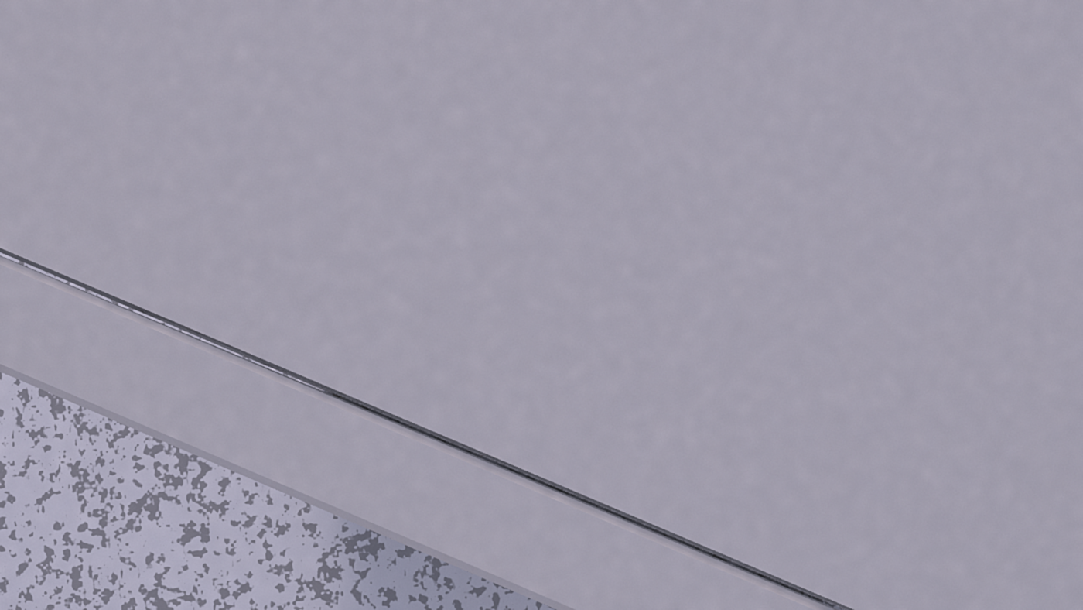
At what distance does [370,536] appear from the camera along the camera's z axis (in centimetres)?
78.0

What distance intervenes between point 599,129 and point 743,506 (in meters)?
0.053

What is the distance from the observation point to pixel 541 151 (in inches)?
10.11

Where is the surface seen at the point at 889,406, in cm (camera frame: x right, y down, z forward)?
(4.5, 1.3, 25.3)

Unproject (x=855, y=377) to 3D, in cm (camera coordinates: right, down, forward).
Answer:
(4.1, 0.9, 25.3)

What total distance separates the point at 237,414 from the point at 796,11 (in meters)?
0.091

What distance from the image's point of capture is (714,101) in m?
0.257

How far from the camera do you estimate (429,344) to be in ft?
0.835

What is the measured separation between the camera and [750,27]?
25.8cm

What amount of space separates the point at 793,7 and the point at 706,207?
2.9 cm

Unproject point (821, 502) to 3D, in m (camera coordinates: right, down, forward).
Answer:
(0.036, 0.026, 0.252)

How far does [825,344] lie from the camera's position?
0.254 metres

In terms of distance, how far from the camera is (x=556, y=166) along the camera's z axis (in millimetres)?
256

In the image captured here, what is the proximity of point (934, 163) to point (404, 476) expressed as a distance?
0.081 metres

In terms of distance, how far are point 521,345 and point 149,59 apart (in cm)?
6.3

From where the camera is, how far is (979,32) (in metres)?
0.257

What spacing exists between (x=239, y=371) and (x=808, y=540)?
7.7 cm

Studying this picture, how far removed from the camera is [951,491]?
0.825 ft
